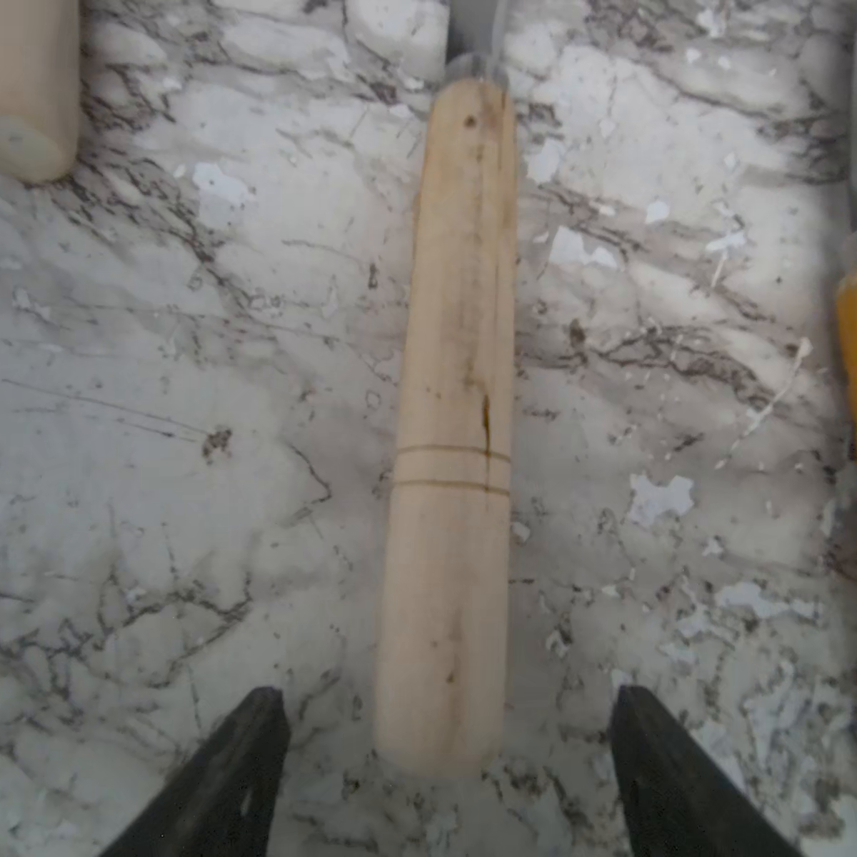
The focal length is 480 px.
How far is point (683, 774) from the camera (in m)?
0.071
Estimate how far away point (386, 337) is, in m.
0.113
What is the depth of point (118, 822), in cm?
9.4
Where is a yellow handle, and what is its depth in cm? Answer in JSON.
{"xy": [441, 647], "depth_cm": 8.3}
